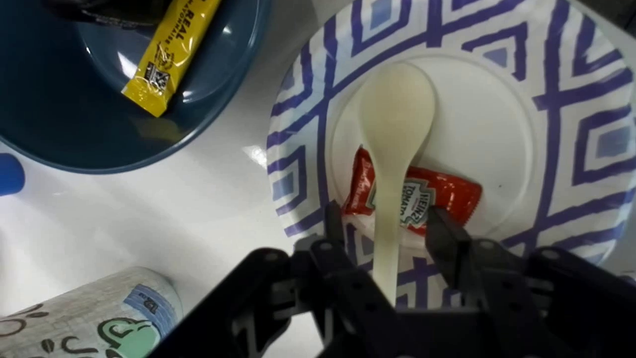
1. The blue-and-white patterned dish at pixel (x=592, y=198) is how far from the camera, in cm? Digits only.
14.0
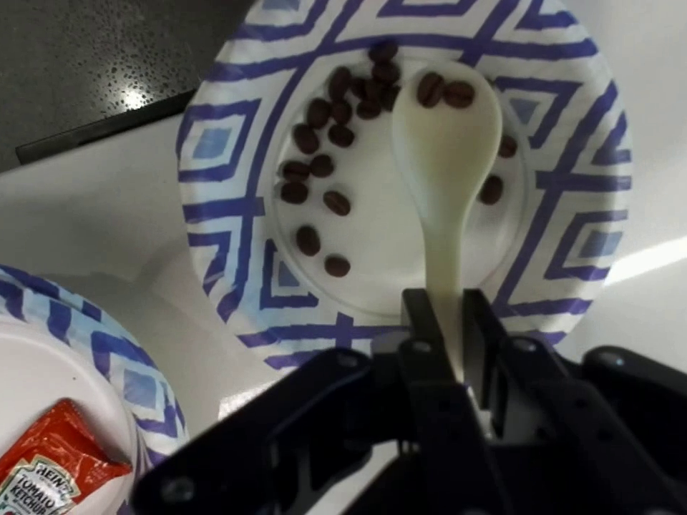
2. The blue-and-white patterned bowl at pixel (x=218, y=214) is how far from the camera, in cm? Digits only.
17.0
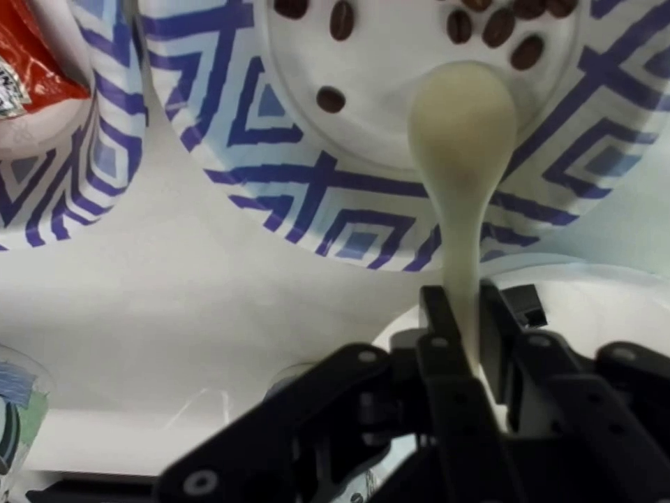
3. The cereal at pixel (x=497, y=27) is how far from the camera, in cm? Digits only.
16.0
